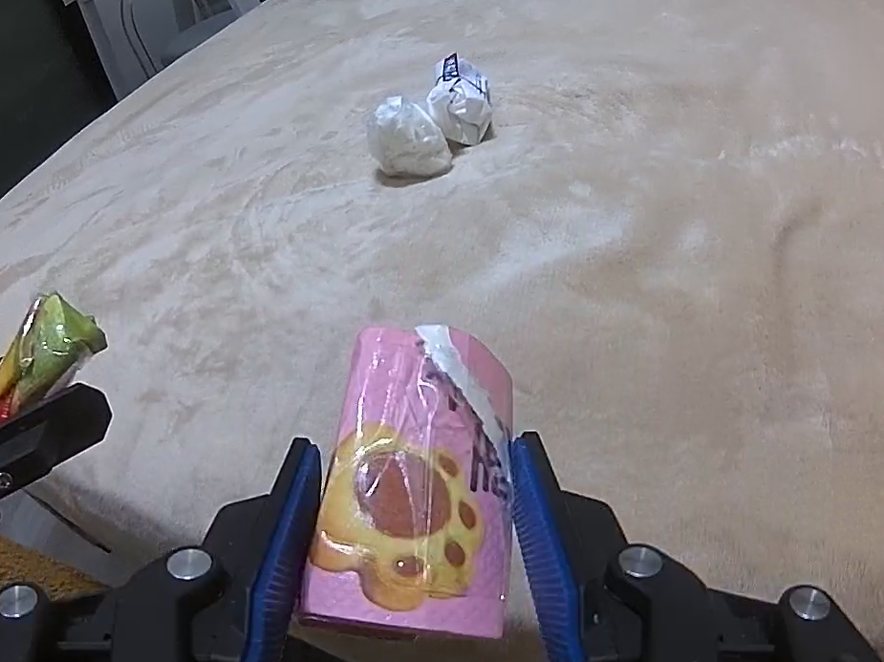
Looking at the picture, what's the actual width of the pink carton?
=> About 0.035 meters
